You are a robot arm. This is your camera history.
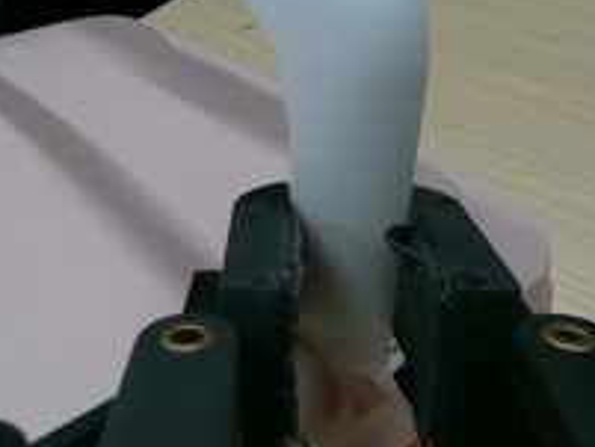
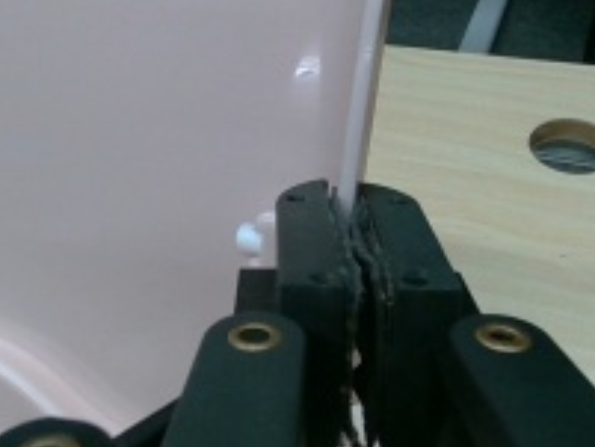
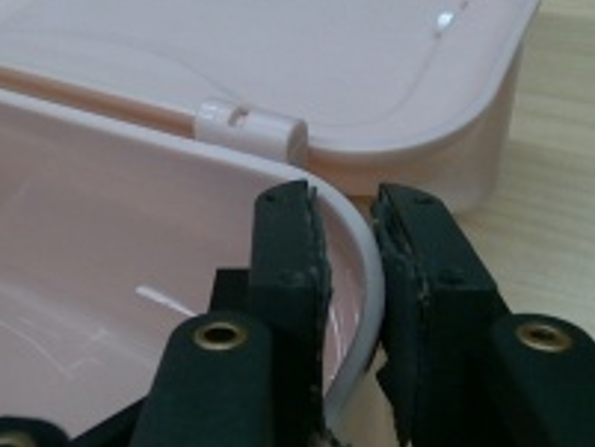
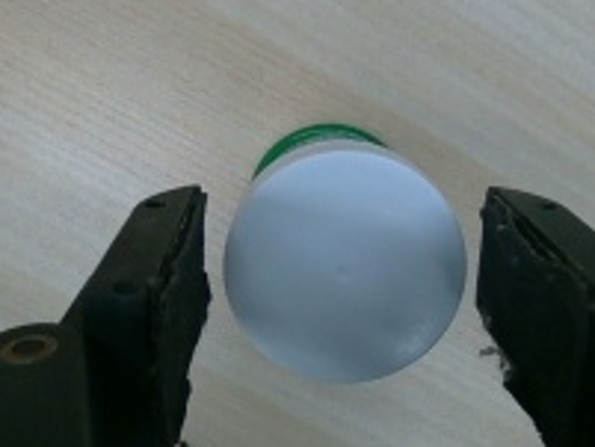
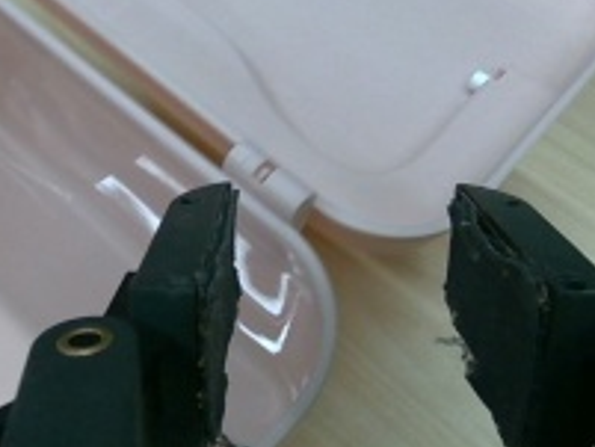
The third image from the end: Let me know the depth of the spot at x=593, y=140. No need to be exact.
26cm
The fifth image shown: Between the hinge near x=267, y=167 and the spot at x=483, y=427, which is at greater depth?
The spot at x=483, y=427
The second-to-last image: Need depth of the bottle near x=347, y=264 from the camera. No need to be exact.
9cm
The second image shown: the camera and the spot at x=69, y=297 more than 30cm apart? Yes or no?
No
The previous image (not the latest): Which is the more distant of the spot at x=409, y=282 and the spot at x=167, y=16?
The spot at x=167, y=16
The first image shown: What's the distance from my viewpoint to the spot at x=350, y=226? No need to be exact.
9cm
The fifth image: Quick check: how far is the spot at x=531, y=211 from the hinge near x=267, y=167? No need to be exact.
6cm
